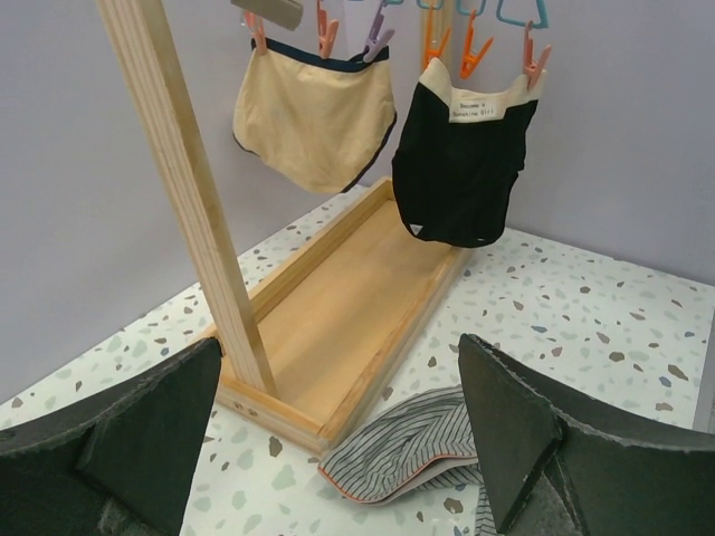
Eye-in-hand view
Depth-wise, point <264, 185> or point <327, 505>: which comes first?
point <327, 505>

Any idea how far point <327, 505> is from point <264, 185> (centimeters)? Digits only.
55.4

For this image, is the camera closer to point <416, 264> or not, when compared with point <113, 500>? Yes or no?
no

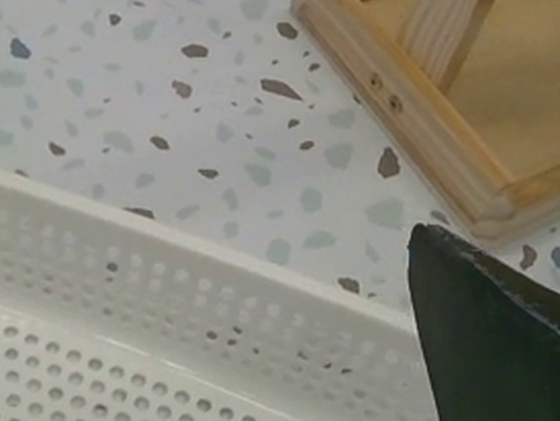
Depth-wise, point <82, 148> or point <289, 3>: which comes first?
point <82, 148>

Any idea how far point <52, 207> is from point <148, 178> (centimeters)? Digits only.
12.7

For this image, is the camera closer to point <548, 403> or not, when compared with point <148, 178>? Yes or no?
yes

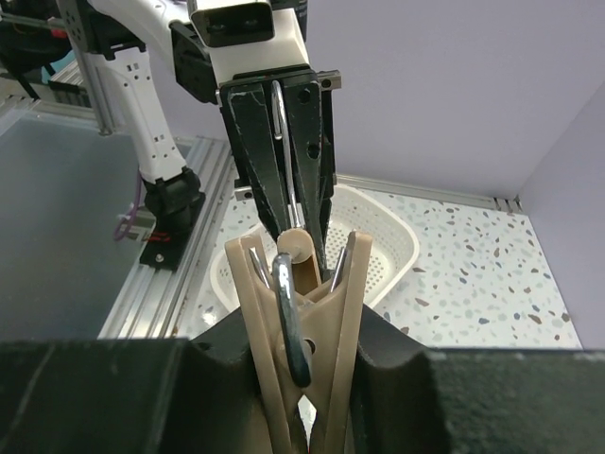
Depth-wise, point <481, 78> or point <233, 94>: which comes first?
point <233, 94>

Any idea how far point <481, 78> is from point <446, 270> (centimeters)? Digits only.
39.4

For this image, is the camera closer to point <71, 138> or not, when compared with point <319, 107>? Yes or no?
no

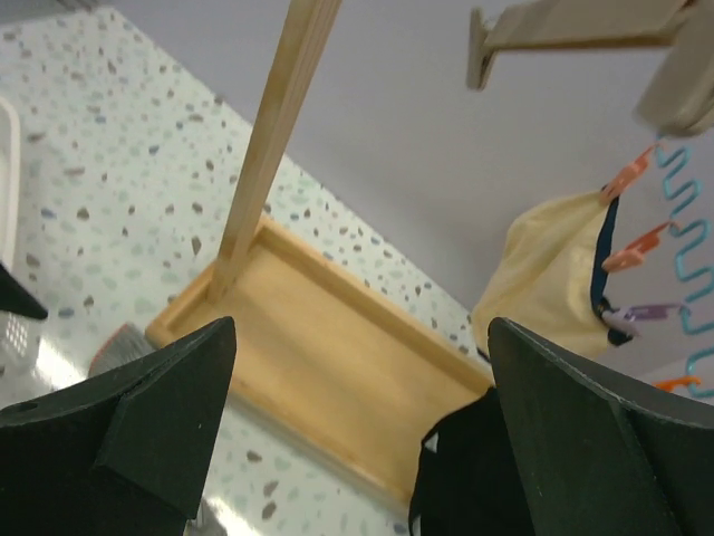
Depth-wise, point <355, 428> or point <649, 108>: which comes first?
point <649, 108>

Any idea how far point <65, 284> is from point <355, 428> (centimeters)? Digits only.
40.3

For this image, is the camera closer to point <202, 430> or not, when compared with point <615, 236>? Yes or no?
yes

